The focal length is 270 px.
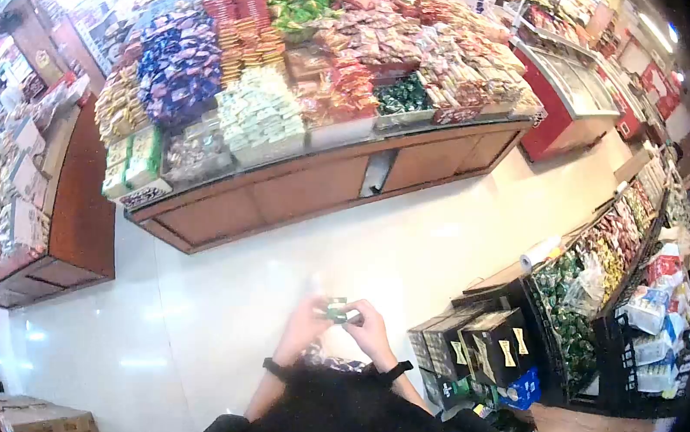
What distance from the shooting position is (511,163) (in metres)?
2.084

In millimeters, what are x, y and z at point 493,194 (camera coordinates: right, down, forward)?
(1346, -205, 2123)

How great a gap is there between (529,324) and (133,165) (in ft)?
5.619

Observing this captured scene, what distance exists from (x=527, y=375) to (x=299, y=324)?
3.292 ft

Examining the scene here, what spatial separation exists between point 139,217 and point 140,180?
320 millimetres

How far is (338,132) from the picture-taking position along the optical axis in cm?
105.4

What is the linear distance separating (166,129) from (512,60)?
185.7 cm

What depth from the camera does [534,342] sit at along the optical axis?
76.8 centimetres

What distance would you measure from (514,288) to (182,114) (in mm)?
1566

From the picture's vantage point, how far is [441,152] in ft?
4.980

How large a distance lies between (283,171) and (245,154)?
0.291 metres

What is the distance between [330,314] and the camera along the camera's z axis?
53.4 centimetres

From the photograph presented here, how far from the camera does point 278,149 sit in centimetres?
101.3

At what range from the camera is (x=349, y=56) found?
965 mm

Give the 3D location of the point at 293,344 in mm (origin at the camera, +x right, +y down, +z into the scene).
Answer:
(-93, 242, 454)

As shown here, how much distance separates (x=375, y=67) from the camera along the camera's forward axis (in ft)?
3.344

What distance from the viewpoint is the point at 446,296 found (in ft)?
6.986

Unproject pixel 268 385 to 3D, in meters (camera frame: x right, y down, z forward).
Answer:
(-0.132, 0.310, 0.398)
